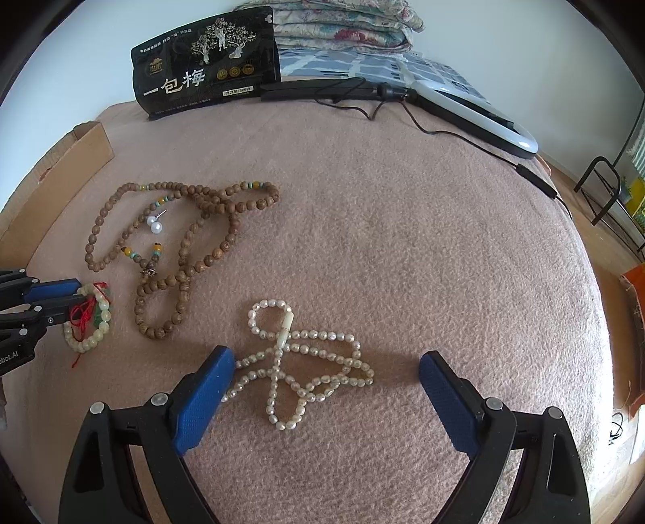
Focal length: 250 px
In terms of distance from the camera, by what margin does the surface at column 437, row 121 exceed the surface at column 140, row 440 in inches?
=> 8.8 in.
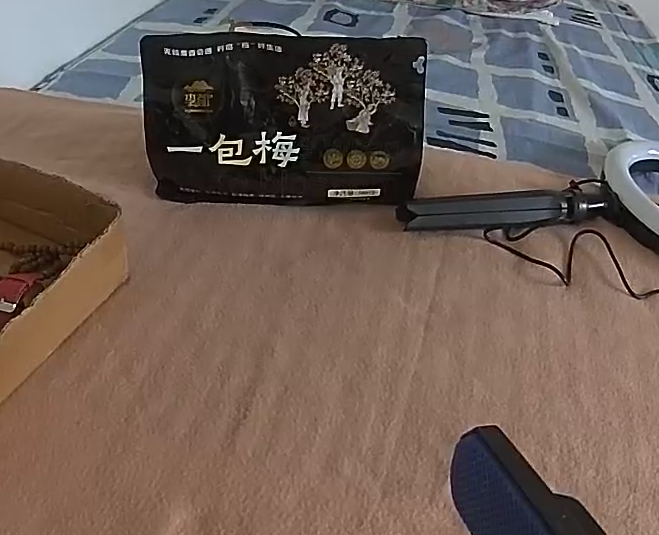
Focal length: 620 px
In terms of distance from the camera, by what margin does the surface at column 188, row 5 exceed the surface at column 643, row 203 in inches?
=> 19.2 in.
